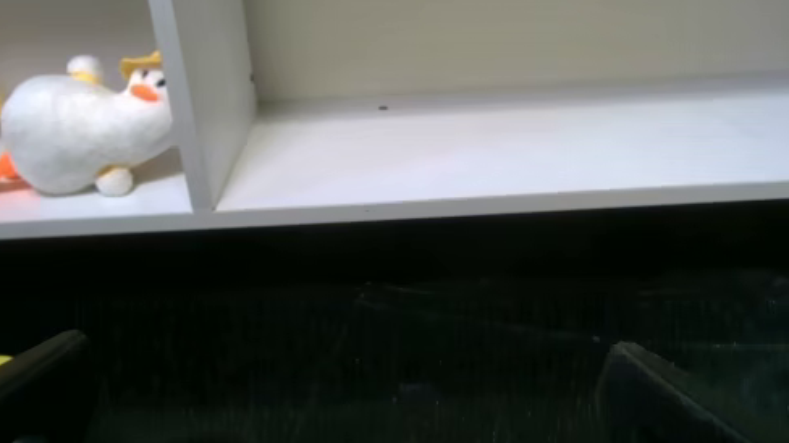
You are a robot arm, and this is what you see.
fingertips → the white goose plush at (x=76, y=130) (m) = 0.278
depth at the divider at (x=189, y=49) (m) = 0.294
sideways move to the divider at (x=189, y=49) (m; use signs: + is right) = -0.092
